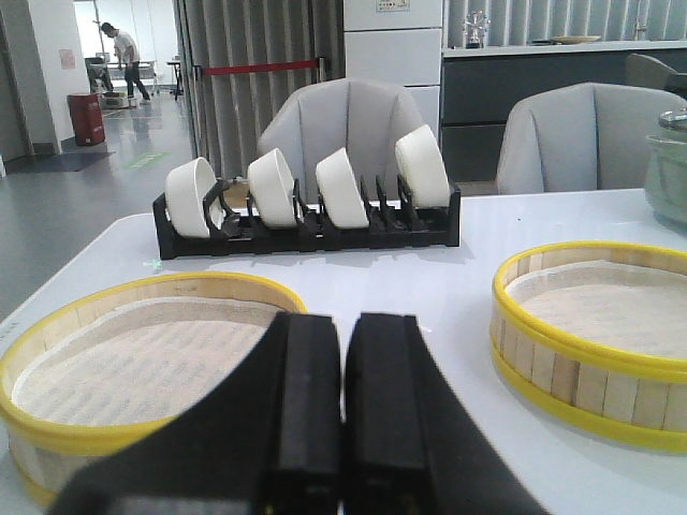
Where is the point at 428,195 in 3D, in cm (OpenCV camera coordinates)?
(11.3, -5.0, 70.1)

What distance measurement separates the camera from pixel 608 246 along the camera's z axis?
20.74 inches

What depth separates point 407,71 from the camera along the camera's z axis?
310.2cm

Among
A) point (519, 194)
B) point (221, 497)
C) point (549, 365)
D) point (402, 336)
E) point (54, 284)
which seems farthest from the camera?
point (519, 194)

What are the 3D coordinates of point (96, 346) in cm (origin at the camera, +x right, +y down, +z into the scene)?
(-21.5, 9.7, 45.9)

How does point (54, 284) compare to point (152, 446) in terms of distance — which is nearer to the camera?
point (152, 446)

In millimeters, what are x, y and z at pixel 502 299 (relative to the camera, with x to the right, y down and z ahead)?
(128, 53, 425)

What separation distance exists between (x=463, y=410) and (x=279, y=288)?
393 mm

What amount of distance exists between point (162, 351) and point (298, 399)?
0.401 meters

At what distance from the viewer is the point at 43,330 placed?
42.4cm

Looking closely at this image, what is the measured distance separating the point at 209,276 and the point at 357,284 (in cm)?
17.9

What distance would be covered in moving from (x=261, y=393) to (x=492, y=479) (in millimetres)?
36

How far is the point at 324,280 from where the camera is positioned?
62.4cm

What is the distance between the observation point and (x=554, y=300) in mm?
493

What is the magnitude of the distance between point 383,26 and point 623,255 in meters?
2.775

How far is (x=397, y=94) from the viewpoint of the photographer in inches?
58.06

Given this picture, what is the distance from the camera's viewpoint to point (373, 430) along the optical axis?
0.077 meters

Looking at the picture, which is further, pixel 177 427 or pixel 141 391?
pixel 141 391

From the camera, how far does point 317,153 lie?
153.1 centimetres

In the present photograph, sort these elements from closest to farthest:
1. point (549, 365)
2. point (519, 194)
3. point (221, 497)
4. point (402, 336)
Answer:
point (221, 497) → point (402, 336) → point (549, 365) → point (519, 194)

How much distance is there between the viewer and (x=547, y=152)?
41.52 inches

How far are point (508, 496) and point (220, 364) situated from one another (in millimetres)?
391

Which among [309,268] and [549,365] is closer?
[549,365]
